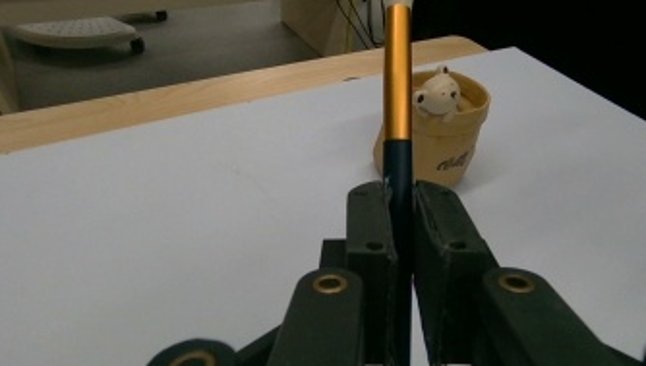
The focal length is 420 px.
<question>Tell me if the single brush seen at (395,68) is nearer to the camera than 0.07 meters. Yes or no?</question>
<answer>no</answer>
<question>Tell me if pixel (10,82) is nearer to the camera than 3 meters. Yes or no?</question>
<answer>yes</answer>
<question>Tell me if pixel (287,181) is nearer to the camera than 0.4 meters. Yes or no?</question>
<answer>yes</answer>
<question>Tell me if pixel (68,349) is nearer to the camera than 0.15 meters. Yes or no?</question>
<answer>no</answer>
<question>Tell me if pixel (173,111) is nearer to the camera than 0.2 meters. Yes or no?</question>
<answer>no</answer>
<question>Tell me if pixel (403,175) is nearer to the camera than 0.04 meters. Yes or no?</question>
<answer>no</answer>
